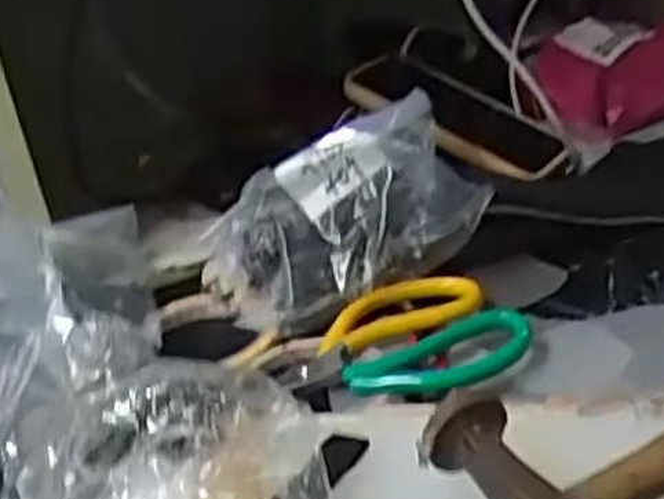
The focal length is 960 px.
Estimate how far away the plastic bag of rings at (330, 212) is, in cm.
59.9
